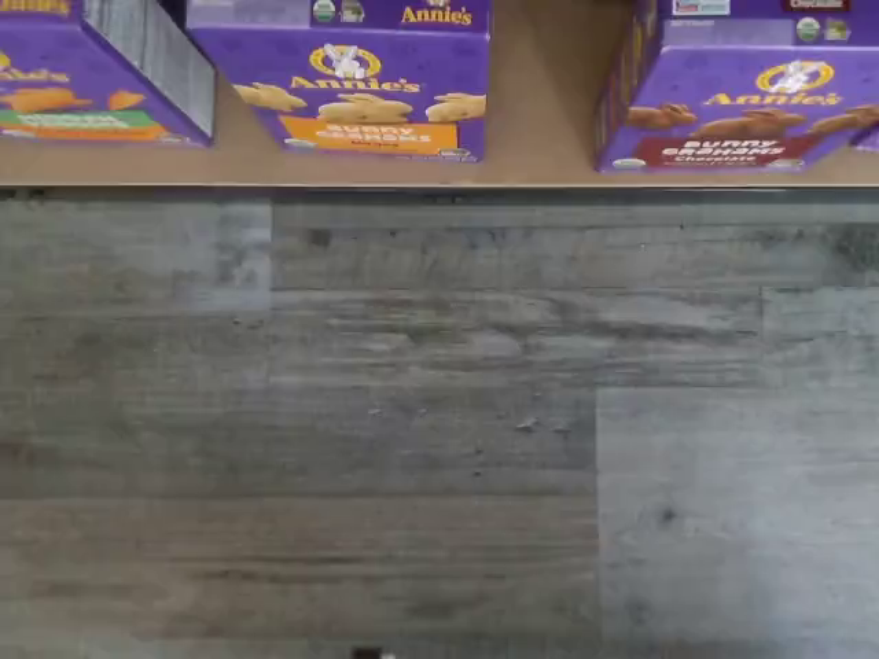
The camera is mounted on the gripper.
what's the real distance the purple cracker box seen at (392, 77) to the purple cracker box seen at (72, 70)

16.6 cm

